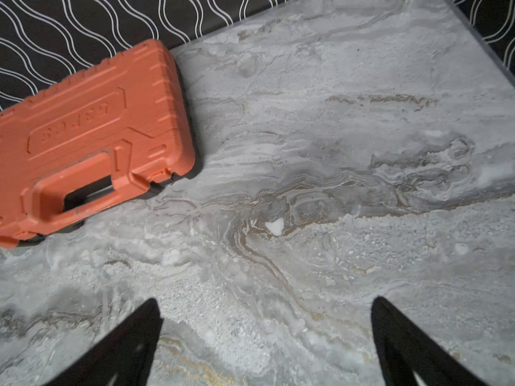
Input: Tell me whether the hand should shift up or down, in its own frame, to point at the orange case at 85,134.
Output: up
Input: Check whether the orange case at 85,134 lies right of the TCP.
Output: No
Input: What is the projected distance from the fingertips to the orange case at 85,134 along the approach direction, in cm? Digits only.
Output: 19.9
